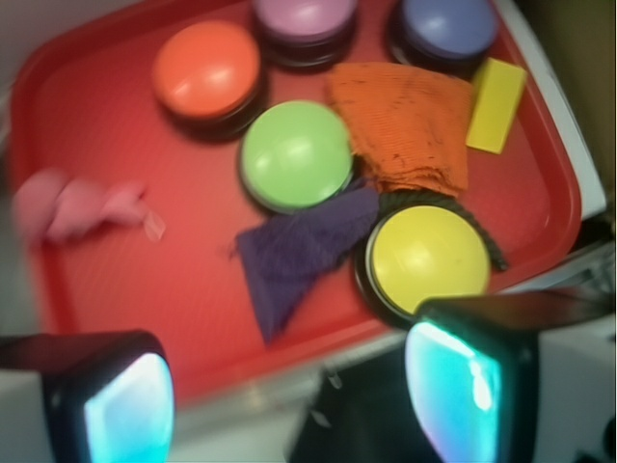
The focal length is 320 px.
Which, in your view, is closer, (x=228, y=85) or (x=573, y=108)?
(x=228, y=85)

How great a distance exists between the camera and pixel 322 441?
19.2 cm

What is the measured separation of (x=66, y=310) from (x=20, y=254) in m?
0.07

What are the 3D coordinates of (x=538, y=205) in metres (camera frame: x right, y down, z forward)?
(0.199, -0.025, 0.245)

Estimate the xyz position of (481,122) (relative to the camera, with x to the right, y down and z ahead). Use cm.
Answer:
(14.7, -8.9, 24.0)

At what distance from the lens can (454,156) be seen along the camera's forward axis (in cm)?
22.3

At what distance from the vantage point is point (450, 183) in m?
0.21

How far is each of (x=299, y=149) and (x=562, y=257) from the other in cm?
21.7

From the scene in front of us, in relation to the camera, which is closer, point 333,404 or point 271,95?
point 333,404

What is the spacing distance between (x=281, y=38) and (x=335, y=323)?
0.687 ft

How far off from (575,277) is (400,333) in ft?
0.51

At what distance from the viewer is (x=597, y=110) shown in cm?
26.0

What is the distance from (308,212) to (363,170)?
0.167ft

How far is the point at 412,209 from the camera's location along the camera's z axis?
0.20 meters

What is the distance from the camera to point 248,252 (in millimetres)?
217

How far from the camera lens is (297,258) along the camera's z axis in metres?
0.20

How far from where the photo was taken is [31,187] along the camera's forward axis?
204 millimetres

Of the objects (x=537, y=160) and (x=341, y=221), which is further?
(x=537, y=160)

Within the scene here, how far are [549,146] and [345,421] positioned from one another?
0.26 metres

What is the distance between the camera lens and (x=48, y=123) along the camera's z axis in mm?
247

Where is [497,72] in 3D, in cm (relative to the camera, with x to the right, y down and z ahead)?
(15.9, -12.7, 23.2)
